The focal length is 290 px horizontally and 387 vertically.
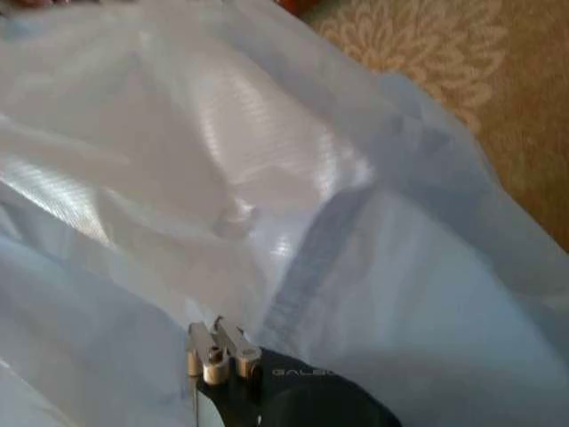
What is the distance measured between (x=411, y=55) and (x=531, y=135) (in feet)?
0.78

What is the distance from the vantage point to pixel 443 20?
542mm

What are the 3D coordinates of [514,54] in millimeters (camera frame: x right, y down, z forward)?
(361, -195, 454)

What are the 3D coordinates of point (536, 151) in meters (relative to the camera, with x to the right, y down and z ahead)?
(0.351, -0.071, 0.402)

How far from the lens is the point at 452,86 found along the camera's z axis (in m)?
0.50

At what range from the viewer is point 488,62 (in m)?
0.47

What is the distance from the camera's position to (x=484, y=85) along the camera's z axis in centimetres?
46.7

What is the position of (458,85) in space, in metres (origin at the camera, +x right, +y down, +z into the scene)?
(0.294, -0.171, 0.491)

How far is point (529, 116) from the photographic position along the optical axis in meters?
0.42

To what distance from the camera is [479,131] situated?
452 millimetres

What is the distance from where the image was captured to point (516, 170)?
40.8 cm

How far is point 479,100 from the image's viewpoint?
465 millimetres

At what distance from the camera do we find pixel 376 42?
619 mm
